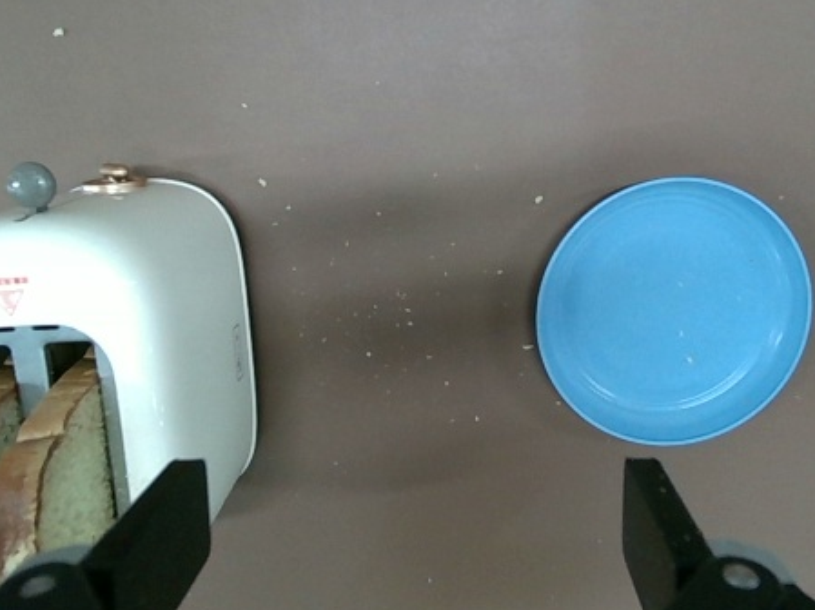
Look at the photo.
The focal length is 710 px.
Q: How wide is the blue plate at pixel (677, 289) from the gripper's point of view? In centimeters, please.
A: ~19.7 centimeters.
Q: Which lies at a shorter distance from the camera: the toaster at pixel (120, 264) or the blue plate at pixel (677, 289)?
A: The toaster.
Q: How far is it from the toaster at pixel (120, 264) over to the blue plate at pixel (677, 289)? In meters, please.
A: ~0.369 meters.
